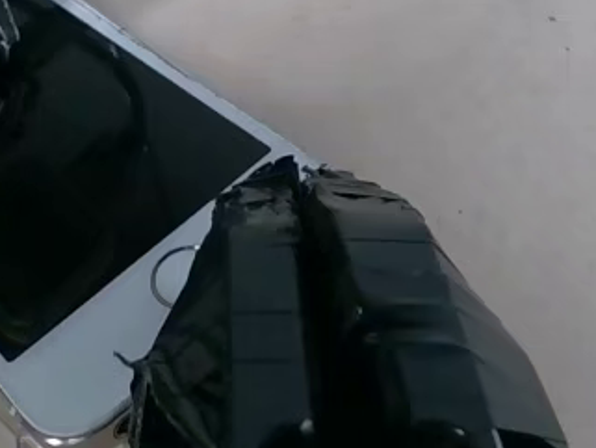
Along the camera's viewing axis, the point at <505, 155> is 13.2 cm out.
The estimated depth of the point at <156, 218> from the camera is 11.3 cm.
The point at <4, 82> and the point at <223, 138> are 4.2 cm apart.
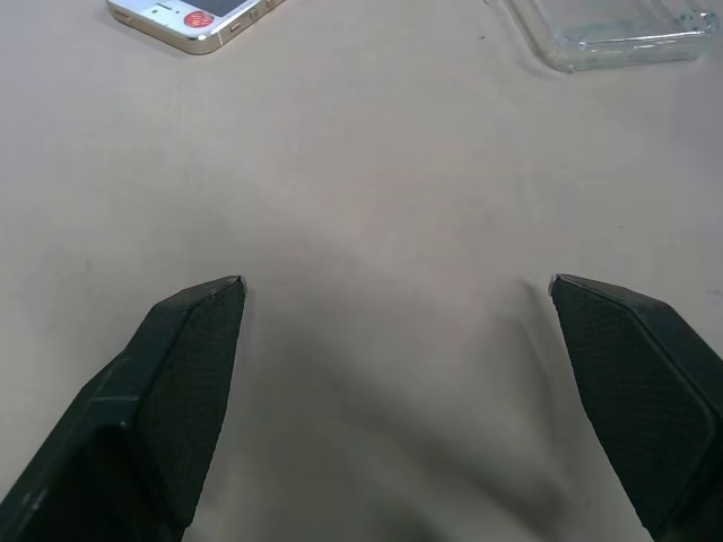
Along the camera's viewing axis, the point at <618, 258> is 11.3 cm out.
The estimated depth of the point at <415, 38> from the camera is 16.8 cm.
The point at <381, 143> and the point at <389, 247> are 3.8 cm apart.
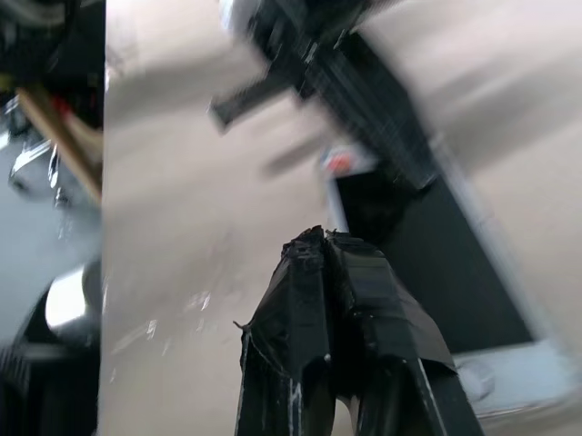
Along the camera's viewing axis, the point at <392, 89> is 14.4 cm out.
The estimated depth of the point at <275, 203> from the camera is 17.7 cm.
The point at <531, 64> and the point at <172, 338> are 22.4 cm apart.
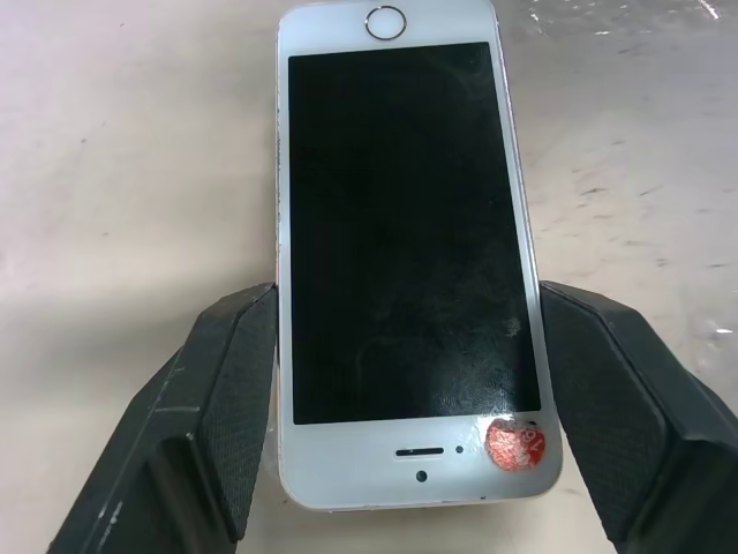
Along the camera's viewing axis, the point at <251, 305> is 9.0 cm out.
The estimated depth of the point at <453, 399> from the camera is 9.4 cm.
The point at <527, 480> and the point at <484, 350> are 2.7 cm apart.
